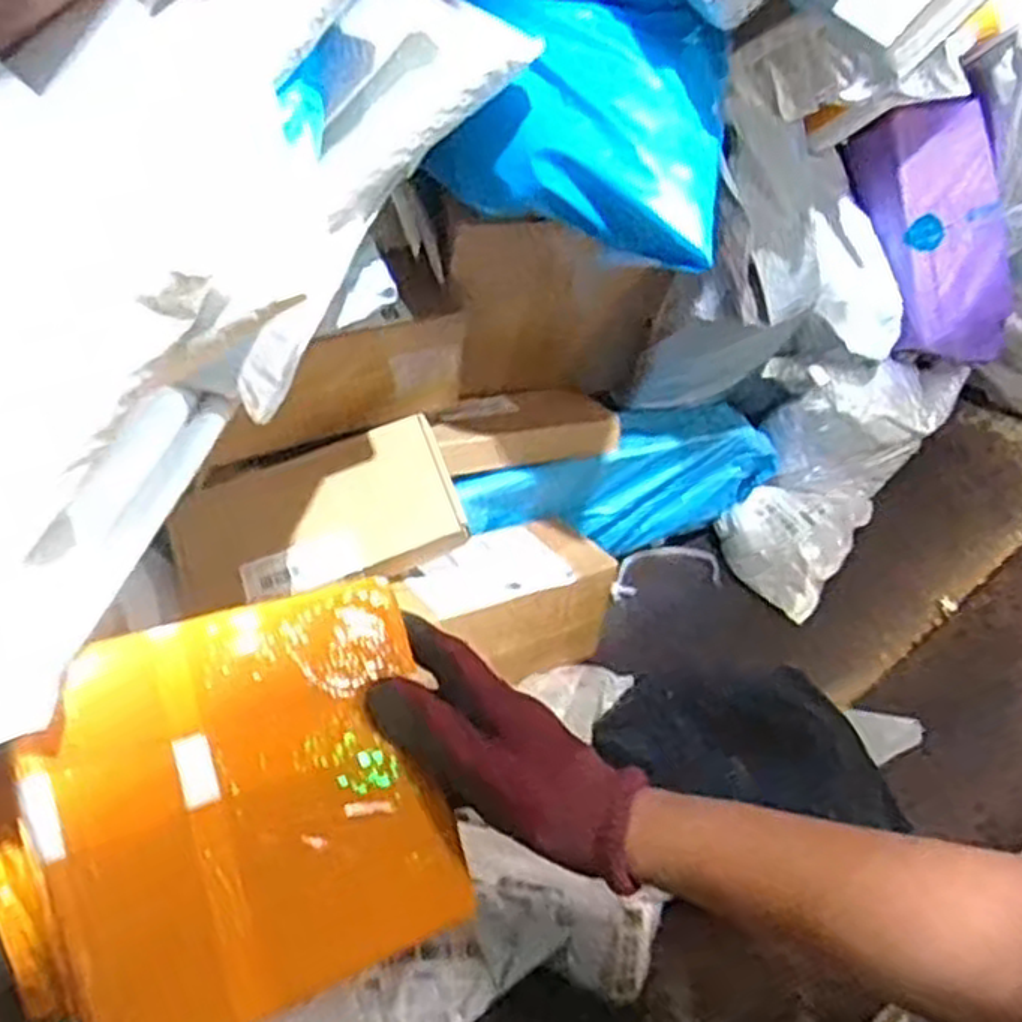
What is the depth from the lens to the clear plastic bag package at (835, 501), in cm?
87.0
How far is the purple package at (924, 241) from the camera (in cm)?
85.1
